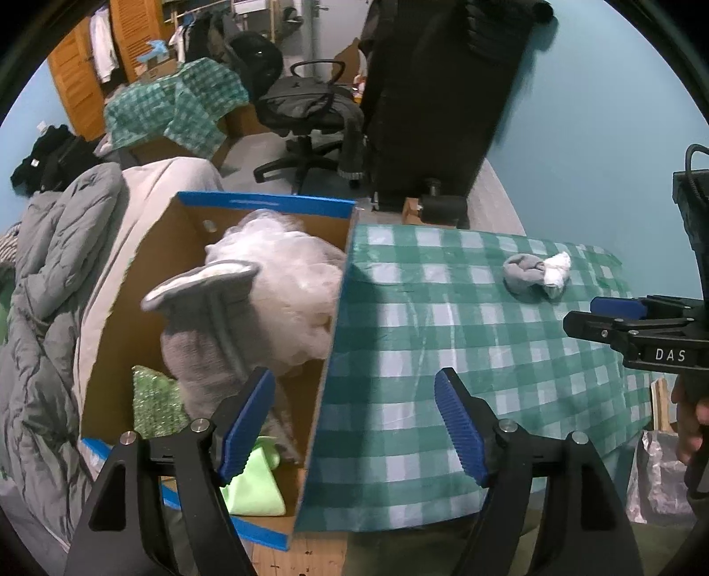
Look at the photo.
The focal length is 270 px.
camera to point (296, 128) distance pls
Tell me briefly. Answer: The distance between the lens and point (296, 128) is 96.2 cm.
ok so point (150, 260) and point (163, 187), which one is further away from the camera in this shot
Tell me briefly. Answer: Ranking point (150, 260) and point (163, 187) by depth, the farther comes out as point (163, 187).
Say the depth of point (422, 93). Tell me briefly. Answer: Point (422, 93) sits 72.6 cm from the camera.
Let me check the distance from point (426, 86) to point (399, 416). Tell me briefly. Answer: Point (426, 86) and point (399, 416) are 98.0 cm apart.
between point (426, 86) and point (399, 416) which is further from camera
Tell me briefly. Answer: Comparing point (426, 86) with point (399, 416), the object at greater depth is point (426, 86).
